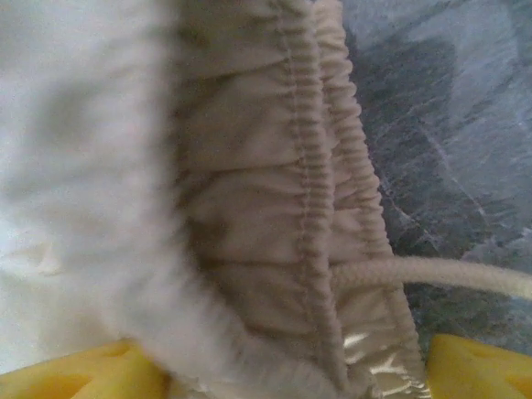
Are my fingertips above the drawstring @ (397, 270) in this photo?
no

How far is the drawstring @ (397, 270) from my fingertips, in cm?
3.5 cm

